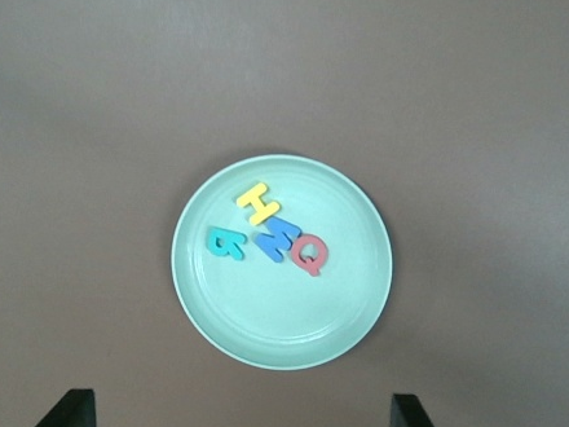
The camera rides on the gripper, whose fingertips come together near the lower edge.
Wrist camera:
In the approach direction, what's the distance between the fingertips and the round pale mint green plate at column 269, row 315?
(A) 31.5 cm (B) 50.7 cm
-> A
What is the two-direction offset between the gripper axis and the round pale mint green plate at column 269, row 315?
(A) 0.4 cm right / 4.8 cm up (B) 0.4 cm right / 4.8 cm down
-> B
